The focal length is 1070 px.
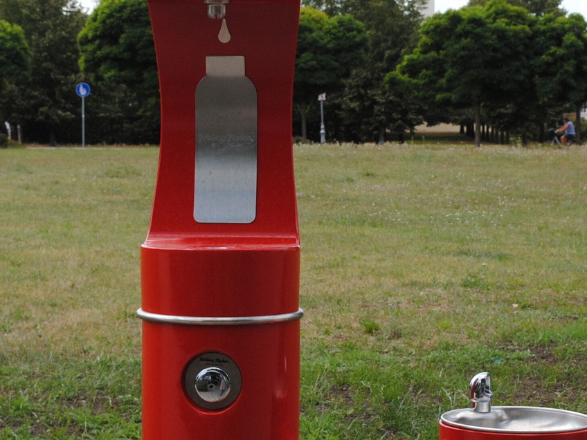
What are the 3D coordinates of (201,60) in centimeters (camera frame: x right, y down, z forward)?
(-17, -30, 203)

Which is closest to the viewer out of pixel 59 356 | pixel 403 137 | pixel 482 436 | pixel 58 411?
pixel 482 436

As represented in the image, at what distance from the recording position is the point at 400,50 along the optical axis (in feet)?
212

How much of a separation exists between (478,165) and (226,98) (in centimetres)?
2372

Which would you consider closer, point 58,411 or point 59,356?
point 58,411

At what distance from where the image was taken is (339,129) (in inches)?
2334

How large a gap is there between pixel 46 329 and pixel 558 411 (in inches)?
205

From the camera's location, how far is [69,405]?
506 centimetres

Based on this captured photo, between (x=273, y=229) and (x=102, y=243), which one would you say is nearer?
(x=273, y=229)

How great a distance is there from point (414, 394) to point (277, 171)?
328cm

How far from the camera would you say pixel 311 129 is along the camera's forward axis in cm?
5871

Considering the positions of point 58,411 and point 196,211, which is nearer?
point 196,211

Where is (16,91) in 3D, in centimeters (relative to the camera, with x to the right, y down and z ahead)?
(-1386, -645, 5485)

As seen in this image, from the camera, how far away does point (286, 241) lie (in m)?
1.93

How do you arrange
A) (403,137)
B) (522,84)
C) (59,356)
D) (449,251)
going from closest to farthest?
(59,356), (449,251), (522,84), (403,137)

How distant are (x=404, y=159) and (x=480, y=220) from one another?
13118 mm

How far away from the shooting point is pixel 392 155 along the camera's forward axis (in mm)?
28471

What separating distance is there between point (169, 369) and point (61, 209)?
13.8 metres

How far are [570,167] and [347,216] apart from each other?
1200 cm

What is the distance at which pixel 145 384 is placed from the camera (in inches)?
76.0

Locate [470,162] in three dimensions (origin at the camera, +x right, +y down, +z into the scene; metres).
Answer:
(4.37, -1.43, 26.18)

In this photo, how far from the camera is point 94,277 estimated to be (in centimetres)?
896

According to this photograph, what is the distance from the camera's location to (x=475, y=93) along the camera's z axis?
48559 mm
